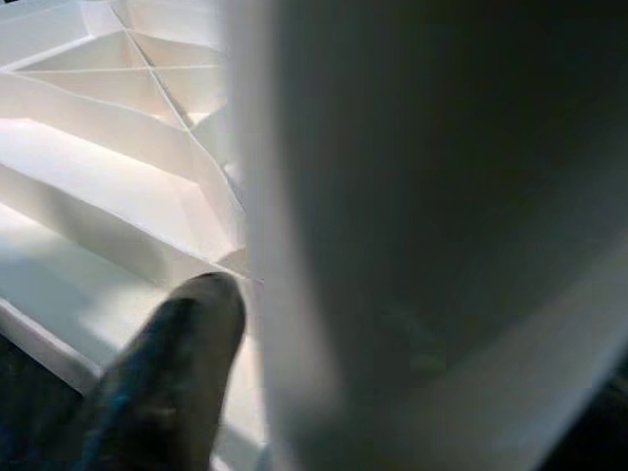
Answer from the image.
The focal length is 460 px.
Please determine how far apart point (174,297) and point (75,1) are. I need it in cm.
43.1 cm.
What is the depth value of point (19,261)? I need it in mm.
185 mm.
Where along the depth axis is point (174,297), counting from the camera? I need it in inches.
3.1 in.
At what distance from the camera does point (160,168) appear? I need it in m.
0.233 m.
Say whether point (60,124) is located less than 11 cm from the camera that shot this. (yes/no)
No.
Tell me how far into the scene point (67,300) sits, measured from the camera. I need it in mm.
170 mm.
